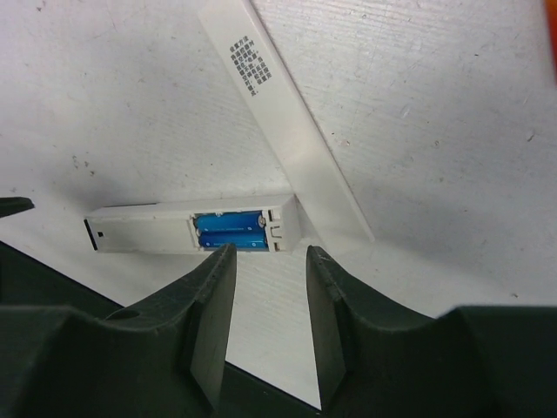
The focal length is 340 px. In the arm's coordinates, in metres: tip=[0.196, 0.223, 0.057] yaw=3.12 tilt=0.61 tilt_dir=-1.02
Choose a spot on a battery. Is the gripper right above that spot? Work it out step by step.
Battery: at (232, 221)
Where the gripper would land: (305, 209)
Error right in the image ≈ -0.036 m
Error up in the image ≈ -0.005 m
Image right, in the arm's axes = (cos(yaw), sin(yaw)) = (cos(3.12), sin(3.12)) = (-1.000, 0.022)
Image up, in the arm's axes = (-sin(yaw), cos(yaw)) = (-0.022, -1.000)
Move = error right × image right + error up × image up = -0.036 × (-1.000, 0.022) + (-0.005) × (-0.022, -1.000) = (0.036, 0.004) m
New position = tip + move = (0.196, 0.223) + (0.036, 0.004) = (0.232, 0.227) m
Distance to move = √(0.036² + 0.004²) = 0.036 m
Lined up (within 0.02 m)? 0.036 ≥ 0.02, so no
